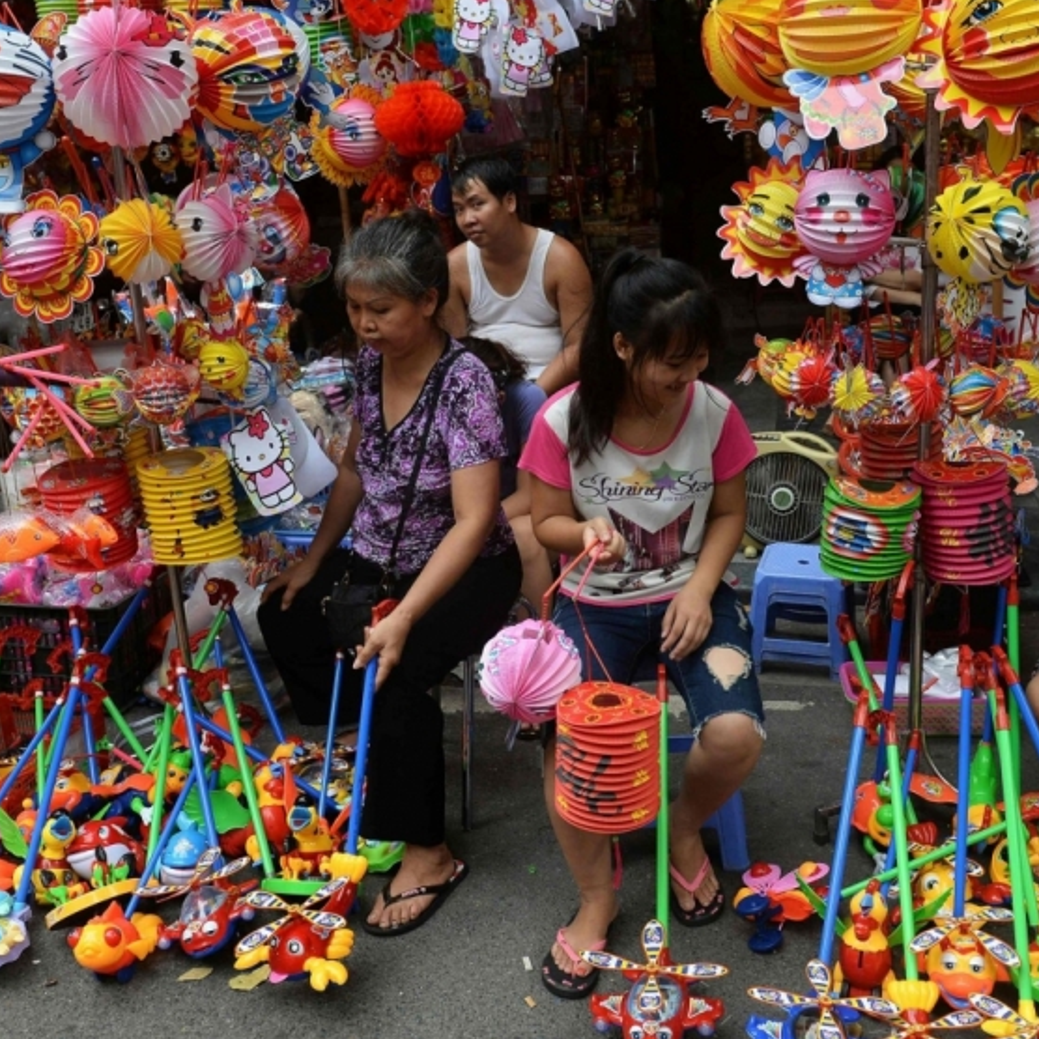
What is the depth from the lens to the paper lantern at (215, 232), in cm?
270.3
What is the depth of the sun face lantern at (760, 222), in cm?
238.5
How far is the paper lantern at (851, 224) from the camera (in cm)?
226.2
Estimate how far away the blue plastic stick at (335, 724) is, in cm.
288.3
